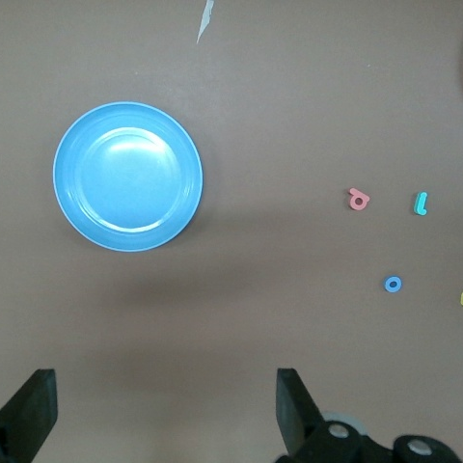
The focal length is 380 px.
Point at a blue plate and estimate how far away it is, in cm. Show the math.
Position in the image: (126, 168)
Opposite edges: (127, 102), (127, 251)
Apparent size = 251 - 102 = 149 px
Physical size ≈ 19.7 cm
Distance = focal length · physical size / apparent size = 380 · 19.7 / 149 = 50.2 cm
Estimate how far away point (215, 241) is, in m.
0.542
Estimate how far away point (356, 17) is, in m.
0.482
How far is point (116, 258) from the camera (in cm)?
54.3
